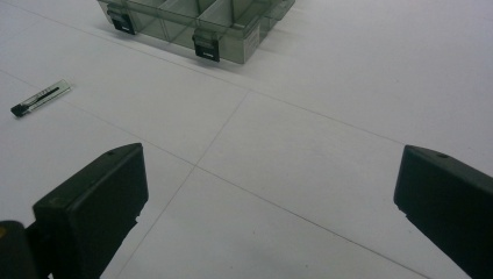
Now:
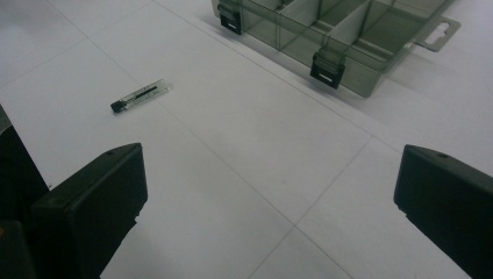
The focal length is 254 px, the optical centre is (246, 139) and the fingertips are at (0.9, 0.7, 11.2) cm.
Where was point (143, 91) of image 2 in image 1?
[45, 93]
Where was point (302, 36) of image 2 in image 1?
[187, 26]
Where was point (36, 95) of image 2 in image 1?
out of view
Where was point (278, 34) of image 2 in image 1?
[164, 27]
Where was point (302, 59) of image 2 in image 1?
[190, 45]
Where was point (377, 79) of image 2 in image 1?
[242, 46]
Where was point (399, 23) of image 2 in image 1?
[258, 8]
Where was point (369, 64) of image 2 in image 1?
[233, 34]
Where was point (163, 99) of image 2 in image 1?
[67, 97]
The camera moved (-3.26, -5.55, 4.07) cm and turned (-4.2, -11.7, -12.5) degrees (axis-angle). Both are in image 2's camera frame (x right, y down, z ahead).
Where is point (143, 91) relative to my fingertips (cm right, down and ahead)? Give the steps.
Match in image 1: (45, 93)
Lens distortion: small
Corrected for the turn = (45, 93) rotated by (4.2, 11.7, 12.5) degrees = (130, 47)
Disparity in y = 47 - 91 = -44 px
Pixels from centre = 47 - 139 = -92 px
Depth = (focal length * move down - pixels from centre * move ahead) / disparity = (254 * (-5.55) - (-92) * 4.07) / (-44) = (-1409.7 - (-374.44)) / (-44) = -1035.26 / (-44) = 23.5 cm
Right of the camera = (x - centre x) * depth / focal length = (143 - 246) * 23.5 / 254 = -9.5 cm
Down from the camera = (y - centre y) * depth / focal length = (91 - 139) * 23.5 / 254 = -4.4 cm
Offset = (right, down, depth) - fingertips = (-9.5, -4.4, 23.5) - (0.9, 0.7, 11.2) = (-10.4, -5.1, 12.3) cm
Is that point where the fingertips would close? no
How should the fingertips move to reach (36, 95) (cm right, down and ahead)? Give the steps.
Match in image 1: out of view, so can't triangulate
Depth ≈ 24.9 cm
Right of the camera ≈ -20.8 cm
Down from the camera ≈ -4.3 cm
Offset = (right, down, depth) - fingertips = (-20.8, -4.3, 24.9) - (0.9, 0.7, 11.2) = (-21.7, -5.0, 13.7) cm
Is that point where the fingertips would close? no
